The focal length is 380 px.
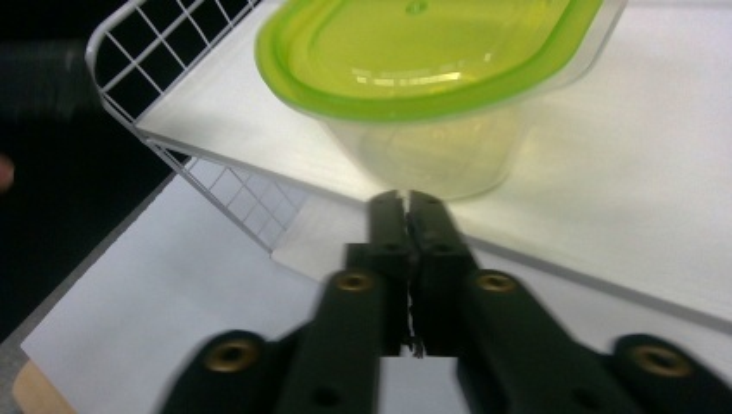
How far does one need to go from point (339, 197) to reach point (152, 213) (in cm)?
42.3

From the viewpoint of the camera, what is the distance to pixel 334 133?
177mm

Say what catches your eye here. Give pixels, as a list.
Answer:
- white wire basket (138, 52)
- green lid (423, 61)

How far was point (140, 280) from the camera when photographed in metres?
0.432

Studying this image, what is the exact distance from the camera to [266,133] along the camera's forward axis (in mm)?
196

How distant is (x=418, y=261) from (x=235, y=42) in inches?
9.62

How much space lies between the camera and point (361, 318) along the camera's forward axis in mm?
62

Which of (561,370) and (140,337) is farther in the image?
(140,337)

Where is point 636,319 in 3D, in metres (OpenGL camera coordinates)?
(0.191, -0.080, -0.262)

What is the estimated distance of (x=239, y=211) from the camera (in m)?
0.448

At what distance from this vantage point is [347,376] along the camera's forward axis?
1.99 inches

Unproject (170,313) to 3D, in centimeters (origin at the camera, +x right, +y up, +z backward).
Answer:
(-20.7, -11.3, -39.5)

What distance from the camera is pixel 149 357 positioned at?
1.221 ft

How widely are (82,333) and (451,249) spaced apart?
490 mm

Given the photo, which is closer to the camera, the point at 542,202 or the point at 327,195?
the point at 542,202

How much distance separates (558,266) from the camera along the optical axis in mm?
124

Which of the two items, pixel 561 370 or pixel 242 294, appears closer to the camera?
pixel 561 370

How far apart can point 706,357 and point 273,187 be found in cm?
40.9
